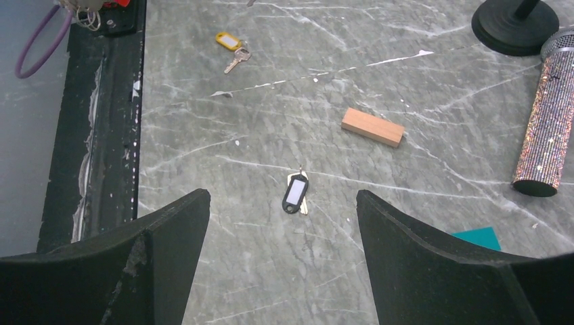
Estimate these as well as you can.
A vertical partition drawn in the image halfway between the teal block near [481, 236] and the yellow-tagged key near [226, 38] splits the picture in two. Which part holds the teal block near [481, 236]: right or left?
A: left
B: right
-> B
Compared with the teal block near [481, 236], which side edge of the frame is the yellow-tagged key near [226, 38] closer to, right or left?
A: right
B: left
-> B
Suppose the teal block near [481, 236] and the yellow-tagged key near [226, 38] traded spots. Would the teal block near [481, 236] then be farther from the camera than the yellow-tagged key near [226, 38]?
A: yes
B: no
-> A
